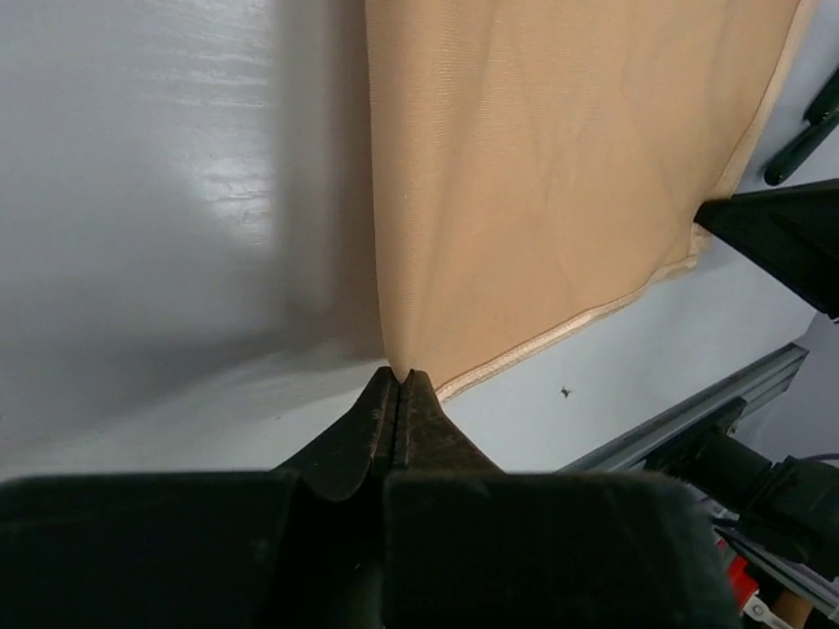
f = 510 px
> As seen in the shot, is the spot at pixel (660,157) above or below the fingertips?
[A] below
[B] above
B
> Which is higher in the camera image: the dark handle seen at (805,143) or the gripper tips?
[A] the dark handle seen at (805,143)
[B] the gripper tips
A
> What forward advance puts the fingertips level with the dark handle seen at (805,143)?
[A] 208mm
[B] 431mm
A
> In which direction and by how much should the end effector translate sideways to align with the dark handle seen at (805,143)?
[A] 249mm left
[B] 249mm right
B
